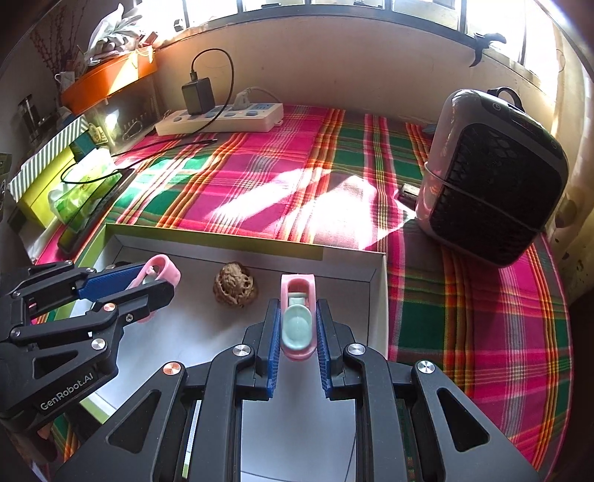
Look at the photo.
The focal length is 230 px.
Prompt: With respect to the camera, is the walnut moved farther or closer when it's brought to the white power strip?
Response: Farther.

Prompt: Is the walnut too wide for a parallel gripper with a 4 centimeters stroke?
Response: No.

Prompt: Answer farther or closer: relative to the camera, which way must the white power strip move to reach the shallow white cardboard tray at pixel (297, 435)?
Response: Closer.

